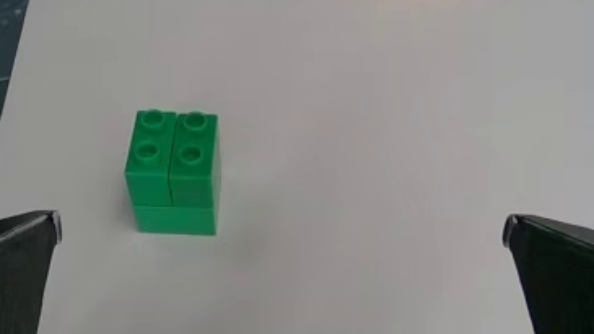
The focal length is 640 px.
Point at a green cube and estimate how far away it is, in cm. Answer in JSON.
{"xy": [157, 126], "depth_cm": 22.6}
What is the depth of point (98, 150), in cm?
27.7
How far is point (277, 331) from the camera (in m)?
0.224
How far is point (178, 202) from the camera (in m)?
0.231
